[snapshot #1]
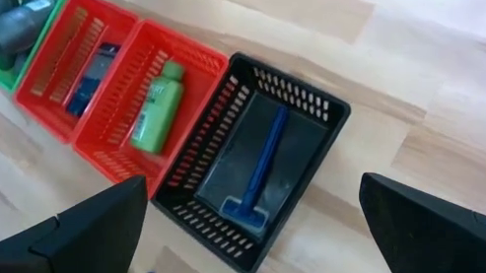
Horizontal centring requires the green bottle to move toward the right.
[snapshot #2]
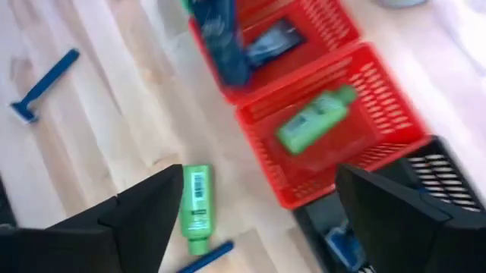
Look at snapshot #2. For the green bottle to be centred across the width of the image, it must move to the left.
